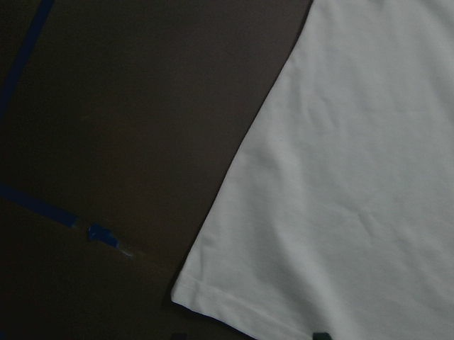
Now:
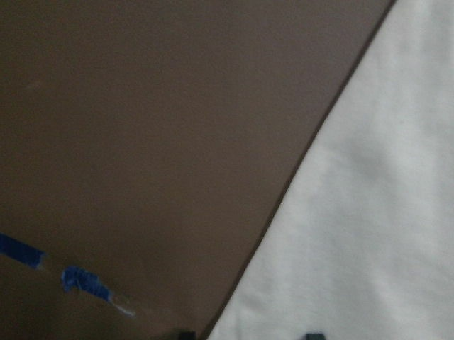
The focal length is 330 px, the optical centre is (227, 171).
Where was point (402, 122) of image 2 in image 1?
[282, 140]
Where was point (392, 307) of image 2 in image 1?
[284, 242]
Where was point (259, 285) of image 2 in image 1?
[210, 232]
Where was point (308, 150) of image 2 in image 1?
[236, 154]
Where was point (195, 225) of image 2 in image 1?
[173, 197]
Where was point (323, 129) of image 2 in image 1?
[243, 144]
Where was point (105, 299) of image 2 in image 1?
[114, 246]
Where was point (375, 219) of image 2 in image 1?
[272, 190]
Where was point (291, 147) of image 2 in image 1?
[227, 153]
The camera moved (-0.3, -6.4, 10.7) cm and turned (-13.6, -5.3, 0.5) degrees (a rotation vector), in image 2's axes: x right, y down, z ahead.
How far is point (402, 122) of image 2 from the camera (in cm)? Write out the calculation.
In image 1: (282, 140)
Lens distortion: small
Without the rotation = (282, 140) rotated by (13.6, 5.3, -0.5) degrees = (317, 55)
Shift in x = 317 - 402 = -85 px
Pixels from centre = 317 - 227 = 90 px
Depth = (focal length * move right - pixels from centre * move ahead) / shift = (330 * (-0.3) - 90 * 10.7) / (-85) = (-99 - 963) / (-85) = -1062 / (-85) = 12.5 cm
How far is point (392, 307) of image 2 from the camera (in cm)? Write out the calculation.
In image 1: (284, 242)
Lens distortion: small
Without the rotation = (284, 242) rotated by (13.6, 5.3, -0.5) degrees = (315, 163)
Shift in y = 163 - 307 = -144 px
Pixels from centre = 163 - 171 = -8 px
Depth = (focal length * move down - pixels from centre * move ahead) / shift = (330 * (-6.4) - (-8) * 10.7) / (-144) = (-2112 - (-85.6)) / (-144) = -2026.4 / (-144) = 14.1 cm
